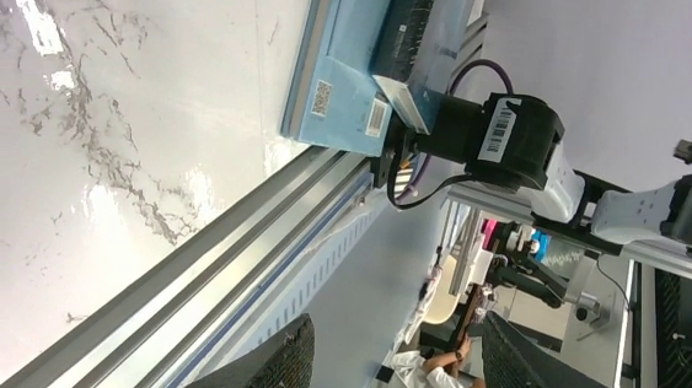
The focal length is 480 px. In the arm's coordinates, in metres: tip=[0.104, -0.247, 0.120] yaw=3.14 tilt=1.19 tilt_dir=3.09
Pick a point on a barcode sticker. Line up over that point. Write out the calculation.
Barcode sticker: at (504, 118)
Going straight down, the gripper lands at: (101, 214)
Gap right in the picture ~ 0.304 m
Gap up in the picture ~ -0.146 m (measured parallel to the ground, though from here the point appears above the landing spot)
Picture right, in the arm's axes = (cos(yaw), sin(yaw)) = (cos(3.14), sin(3.14)) = (-1.000, 0.002)
Picture up, in the arm's axes = (-sin(yaw), cos(yaw)) = (-0.002, -1.000)
Move = gap right * picture right + gap up * picture up = 0.304 * (-1.000, 0.002) + (-0.146) * (-0.002, -1.000) = (-0.304, 0.147) m
New position = tip + move = (0.104, -0.247) + (-0.304, 0.147) = (-0.200, -0.100) m
Distance to move = sqrt((-0.304)**2 + 0.147**2) = 0.338 m
Already lined up (within 0.02 m)? 0.338 >= 0.02, so no
